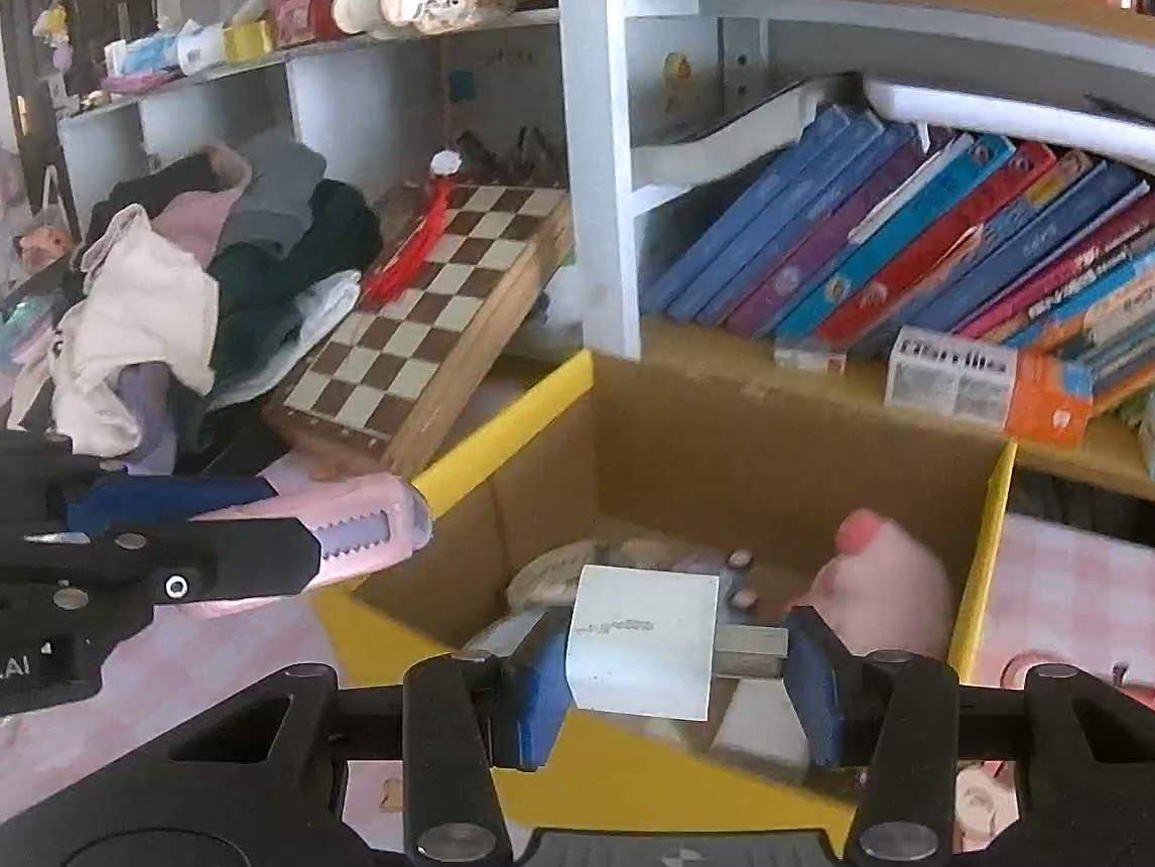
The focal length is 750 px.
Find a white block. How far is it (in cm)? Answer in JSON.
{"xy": [642, 626], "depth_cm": 13.0}
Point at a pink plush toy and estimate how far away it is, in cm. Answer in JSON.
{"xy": [883, 594], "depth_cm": 30.9}
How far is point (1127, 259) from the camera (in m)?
0.432
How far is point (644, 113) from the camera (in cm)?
55.3
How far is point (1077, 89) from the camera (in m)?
0.523
